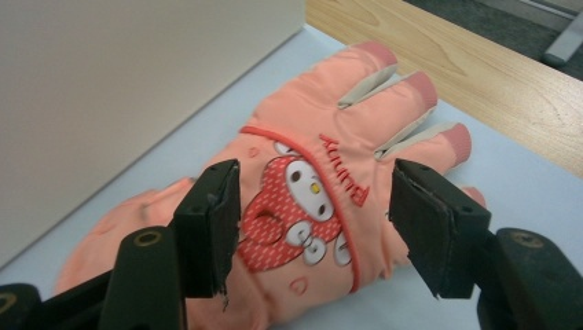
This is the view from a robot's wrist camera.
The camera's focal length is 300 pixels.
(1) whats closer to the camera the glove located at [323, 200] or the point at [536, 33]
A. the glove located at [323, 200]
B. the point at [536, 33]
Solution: A.
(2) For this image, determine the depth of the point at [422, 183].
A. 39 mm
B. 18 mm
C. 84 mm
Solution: C.
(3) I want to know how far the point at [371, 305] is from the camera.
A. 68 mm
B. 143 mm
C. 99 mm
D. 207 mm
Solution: B.
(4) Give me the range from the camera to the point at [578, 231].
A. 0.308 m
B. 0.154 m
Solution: B.
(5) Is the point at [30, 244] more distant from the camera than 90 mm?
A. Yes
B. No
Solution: A.
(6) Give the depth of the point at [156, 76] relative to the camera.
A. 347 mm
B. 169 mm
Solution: B.
